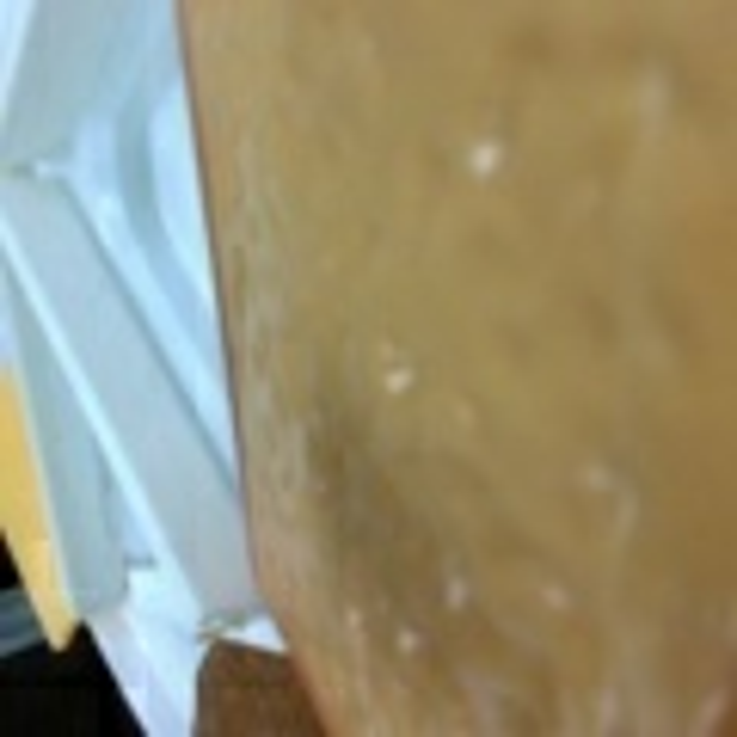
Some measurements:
Find the depth of the spot at (x=377, y=623). I need it in centimetres.
Answer:
approximately 6.7 cm
How far is the spot at (x=119, y=469) from the spot at (x=396, y=660) (centimetres)?
Answer:
approximately 7.0 cm
How much more distant from the viewpoint is the spot at (x=101, y=175) than the spot at (x=469, y=500) (centimetres)?
Answer:
approximately 9.2 cm
If you measured from the camera, how much farther would the spot at (x=119, y=469) be than the spot at (x=310, y=389) (centimetres)?
Answer:
approximately 5.3 cm
Please tell me the depth of the spot at (x=365, y=383) as seen from the camera. I need it in centimetres.
Answer:
approximately 5.8 cm
